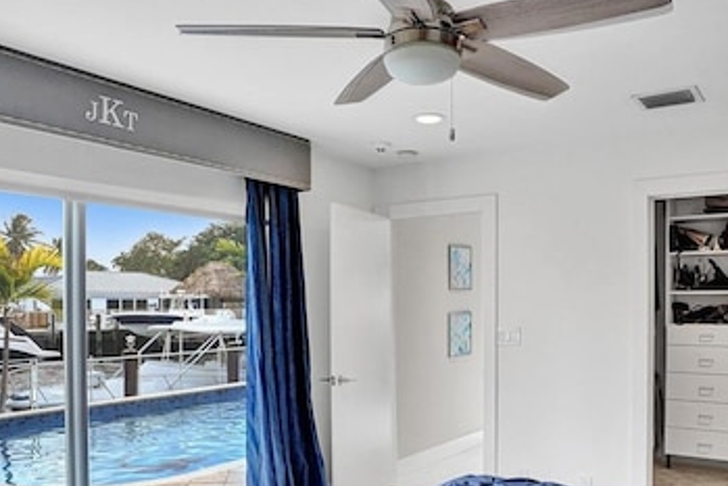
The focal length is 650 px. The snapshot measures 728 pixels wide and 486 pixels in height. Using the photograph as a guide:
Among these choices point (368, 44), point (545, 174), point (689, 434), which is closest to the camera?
point (368, 44)

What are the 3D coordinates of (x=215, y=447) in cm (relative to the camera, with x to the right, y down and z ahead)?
(-95, 133, 421)

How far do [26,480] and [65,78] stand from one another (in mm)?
1917

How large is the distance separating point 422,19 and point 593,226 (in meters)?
2.58

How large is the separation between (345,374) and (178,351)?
3.61ft

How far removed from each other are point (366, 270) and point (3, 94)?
96.5 inches

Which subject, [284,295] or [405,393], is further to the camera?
[405,393]

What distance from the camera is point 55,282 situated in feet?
11.0

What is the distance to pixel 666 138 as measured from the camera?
151 inches

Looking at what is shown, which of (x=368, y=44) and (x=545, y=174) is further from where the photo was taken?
(x=545, y=174)

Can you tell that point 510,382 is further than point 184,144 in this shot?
Yes

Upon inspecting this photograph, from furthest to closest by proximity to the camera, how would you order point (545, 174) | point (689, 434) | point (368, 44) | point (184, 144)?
1. point (689, 434)
2. point (545, 174)
3. point (184, 144)
4. point (368, 44)

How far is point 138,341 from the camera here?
12.1 ft

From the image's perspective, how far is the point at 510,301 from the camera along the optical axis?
4.33 meters

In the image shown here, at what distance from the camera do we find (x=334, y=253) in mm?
4339

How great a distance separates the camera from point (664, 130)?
380 cm

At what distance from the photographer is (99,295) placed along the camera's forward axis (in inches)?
138

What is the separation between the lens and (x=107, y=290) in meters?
3.54

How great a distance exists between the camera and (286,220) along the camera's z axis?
417 cm

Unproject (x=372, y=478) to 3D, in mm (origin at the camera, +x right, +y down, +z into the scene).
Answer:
(63, 1689, 4530)

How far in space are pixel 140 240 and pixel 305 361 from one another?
3.99 ft

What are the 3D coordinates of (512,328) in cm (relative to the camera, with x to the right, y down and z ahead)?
(100, 58, 430)

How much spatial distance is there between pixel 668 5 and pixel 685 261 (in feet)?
14.2
